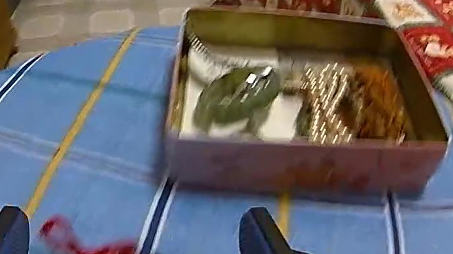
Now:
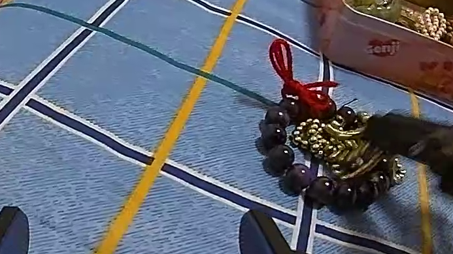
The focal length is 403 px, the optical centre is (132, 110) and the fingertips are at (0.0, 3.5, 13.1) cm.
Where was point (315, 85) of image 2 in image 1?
[114, 249]
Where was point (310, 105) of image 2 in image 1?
out of view
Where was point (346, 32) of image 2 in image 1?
[182, 154]
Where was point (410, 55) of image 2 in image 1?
[269, 163]
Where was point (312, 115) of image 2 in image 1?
out of view
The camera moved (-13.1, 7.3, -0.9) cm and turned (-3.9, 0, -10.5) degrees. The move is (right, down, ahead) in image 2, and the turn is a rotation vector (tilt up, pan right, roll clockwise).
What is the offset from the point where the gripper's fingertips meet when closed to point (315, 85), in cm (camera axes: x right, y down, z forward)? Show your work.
In image 1: (114, 249)
Lens distortion: large, but it mostly cancels out here
With the camera's turn undone = (114, 249) rotated by (3.9, 0, 10.5) degrees = (92, 214)
Parallax in x = 92 - 315 = -223 px
Pixels from centre = 92 - 132 = -40 px
Depth = (focal length * move right - pixels from centre * move ahead) / parallax = (403 * (-13.1) - (-40) * (-0.9)) / (-223) = (-5279.3 - 36) / (-223) = -5315.3 / (-223) = 23.8 cm
Right of the camera ≈ 11.7 cm
Down from the camera ≈ -1.6 cm
Offset = (right, down, depth) - fingertips = (11.7, -1.6, 23.8) - (0.0, 3.5, 13.1) = (11.7, -5.1, 10.7) cm
Between the fingers? no
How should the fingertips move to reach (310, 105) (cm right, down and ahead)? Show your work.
In image 1: out of view, so can't triangulate
Estimated depth ≈ 21.8 cm
Right of the camera ≈ 10.3 cm
Down from the camera ≈ -0.3 cm
Offset = (right, down, depth) - fingertips = (10.3, -0.3, 21.8) - (0.0, 3.5, 13.1) = (10.3, -3.8, 8.7) cm
Between the fingers? no
